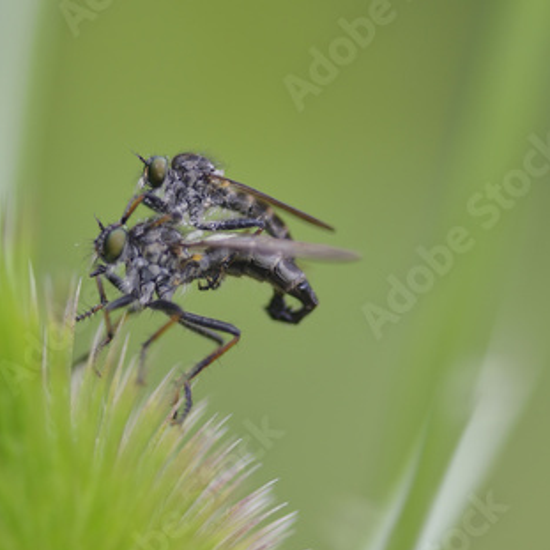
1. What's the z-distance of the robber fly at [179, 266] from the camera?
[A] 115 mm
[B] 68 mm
A
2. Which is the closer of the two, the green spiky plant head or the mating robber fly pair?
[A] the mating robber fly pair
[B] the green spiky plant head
B
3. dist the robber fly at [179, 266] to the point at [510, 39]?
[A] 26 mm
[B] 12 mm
A
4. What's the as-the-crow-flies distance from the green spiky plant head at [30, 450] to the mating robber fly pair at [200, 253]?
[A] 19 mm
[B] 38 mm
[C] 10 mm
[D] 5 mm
B
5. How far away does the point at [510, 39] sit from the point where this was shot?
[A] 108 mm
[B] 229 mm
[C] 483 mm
A
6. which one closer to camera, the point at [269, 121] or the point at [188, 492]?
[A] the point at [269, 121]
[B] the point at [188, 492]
B
